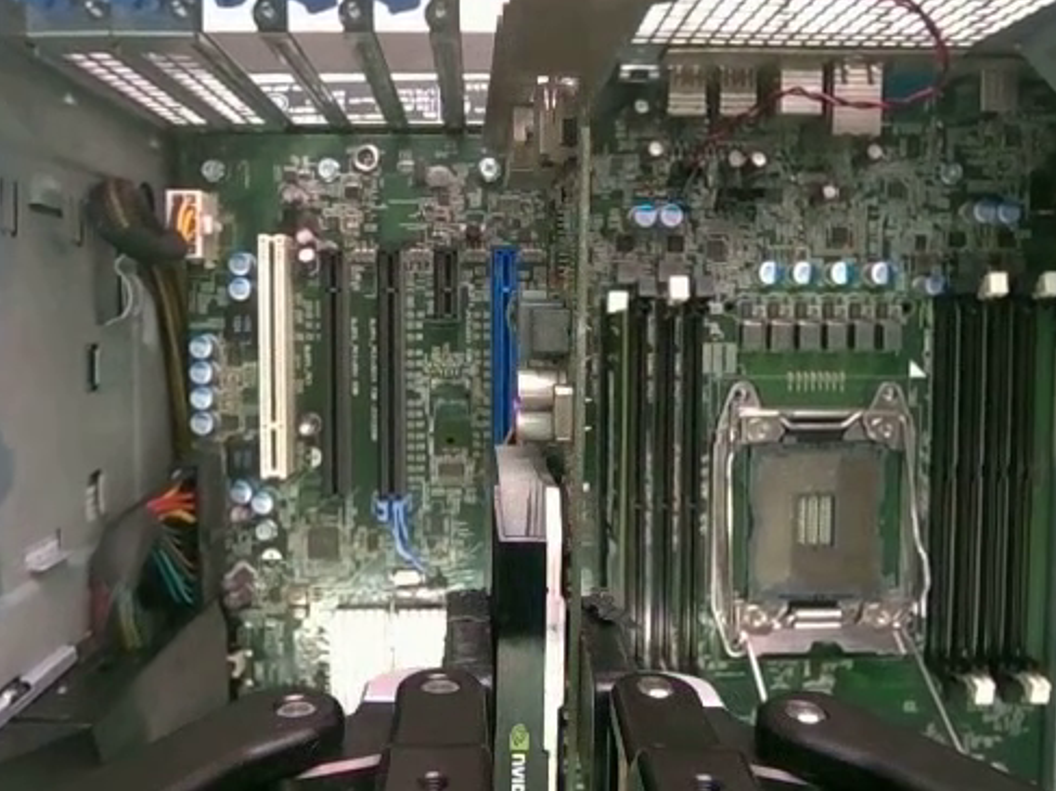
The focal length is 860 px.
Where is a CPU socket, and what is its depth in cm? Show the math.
Position in the image: (812, 519)
Opposite edges: (816, 410), (816, 644)
Apparent size = 644 - 410 = 234 px
Real size ≈ 8.6 cm
Depth = focal length * real size / apparent size = 860 * 8.6 / 234 = 31.6 cm
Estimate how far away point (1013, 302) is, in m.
0.306
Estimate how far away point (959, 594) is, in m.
0.315
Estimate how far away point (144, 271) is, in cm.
28.9
